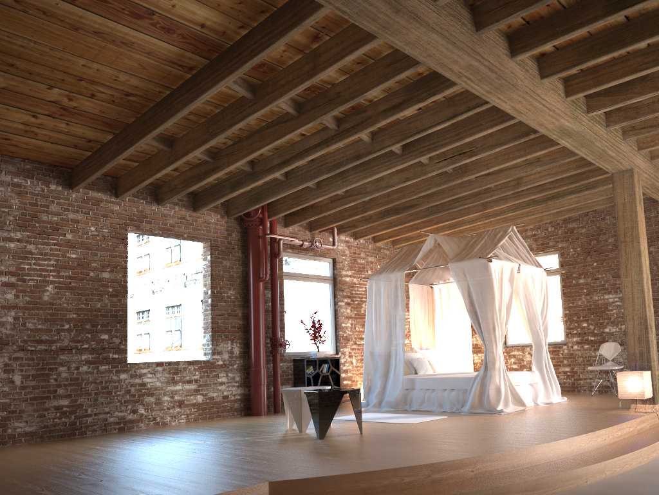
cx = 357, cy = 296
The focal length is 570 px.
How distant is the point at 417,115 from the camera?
646cm

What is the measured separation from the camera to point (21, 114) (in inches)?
228

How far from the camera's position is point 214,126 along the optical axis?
20.0 feet

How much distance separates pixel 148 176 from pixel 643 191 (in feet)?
23.2

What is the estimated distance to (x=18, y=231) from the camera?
6731 millimetres

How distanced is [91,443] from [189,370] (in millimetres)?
2039

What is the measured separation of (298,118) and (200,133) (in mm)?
1144

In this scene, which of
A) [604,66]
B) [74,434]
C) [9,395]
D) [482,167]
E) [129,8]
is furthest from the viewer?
[482,167]

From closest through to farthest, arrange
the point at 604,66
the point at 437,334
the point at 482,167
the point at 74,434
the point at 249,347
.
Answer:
1. the point at 604,66
2. the point at 74,434
3. the point at 482,167
4. the point at 249,347
5. the point at 437,334

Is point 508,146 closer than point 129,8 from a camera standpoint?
No

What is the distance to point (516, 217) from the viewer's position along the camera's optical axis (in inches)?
421

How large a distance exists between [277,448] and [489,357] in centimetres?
355

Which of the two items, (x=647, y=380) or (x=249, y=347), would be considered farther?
(x=249, y=347)

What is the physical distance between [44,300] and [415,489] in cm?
519

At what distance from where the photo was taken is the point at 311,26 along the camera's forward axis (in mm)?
4750

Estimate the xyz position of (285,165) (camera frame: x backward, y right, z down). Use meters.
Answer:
(-7.10, -0.91, -1.64)

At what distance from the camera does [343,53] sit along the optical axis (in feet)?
15.8

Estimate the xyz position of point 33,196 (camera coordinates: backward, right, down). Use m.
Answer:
(-6.90, -3.95, -1.22)

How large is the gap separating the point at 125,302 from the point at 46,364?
1.24 m

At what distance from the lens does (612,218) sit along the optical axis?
10.1 m

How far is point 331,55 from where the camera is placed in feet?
16.1

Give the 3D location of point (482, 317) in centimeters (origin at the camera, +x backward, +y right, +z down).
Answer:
(-781, 173, 29)

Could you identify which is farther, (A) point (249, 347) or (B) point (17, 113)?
(A) point (249, 347)
